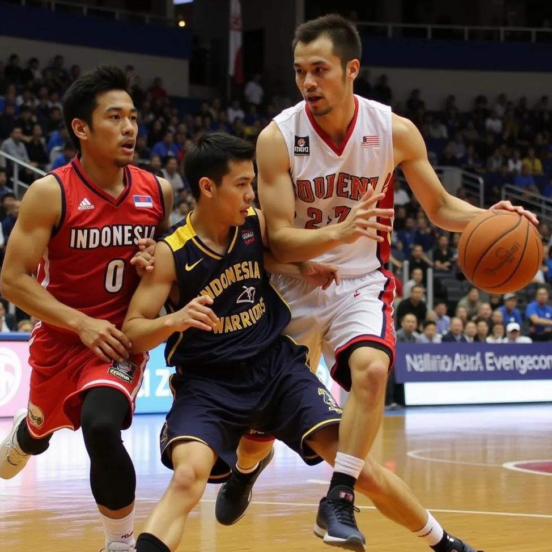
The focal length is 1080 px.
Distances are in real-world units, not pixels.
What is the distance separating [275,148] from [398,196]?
618 inches

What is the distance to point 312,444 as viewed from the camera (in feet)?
15.3

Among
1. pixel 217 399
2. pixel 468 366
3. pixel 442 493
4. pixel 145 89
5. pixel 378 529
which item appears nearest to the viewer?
pixel 217 399

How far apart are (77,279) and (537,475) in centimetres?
474

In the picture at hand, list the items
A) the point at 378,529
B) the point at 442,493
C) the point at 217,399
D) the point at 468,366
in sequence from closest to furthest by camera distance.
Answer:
the point at 217,399 → the point at 378,529 → the point at 442,493 → the point at 468,366

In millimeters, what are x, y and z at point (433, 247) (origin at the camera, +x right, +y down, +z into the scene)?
(2698, -481, 18458)

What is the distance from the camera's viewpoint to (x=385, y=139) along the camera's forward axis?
5160 mm

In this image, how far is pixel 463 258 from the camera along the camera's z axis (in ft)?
16.7

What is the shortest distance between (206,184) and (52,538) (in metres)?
2.21

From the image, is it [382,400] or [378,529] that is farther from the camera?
[378,529]

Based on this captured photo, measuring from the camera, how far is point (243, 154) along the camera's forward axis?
472cm

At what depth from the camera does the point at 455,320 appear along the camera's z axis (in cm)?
1535

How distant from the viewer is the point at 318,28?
4.96 metres

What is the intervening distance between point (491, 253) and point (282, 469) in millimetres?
4181

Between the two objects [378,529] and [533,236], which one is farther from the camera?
[378,529]

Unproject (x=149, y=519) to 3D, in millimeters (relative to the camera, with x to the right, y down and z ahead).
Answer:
(-484, 934, 4138)

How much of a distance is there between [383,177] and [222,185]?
899 millimetres

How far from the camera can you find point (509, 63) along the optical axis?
91.8ft

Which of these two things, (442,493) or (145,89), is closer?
(442,493)

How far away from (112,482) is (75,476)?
380 cm

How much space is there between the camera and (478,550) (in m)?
5.36

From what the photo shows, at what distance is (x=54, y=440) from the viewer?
10795mm

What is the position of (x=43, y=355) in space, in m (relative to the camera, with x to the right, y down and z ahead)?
(-1.08, 0.37, 5.00)
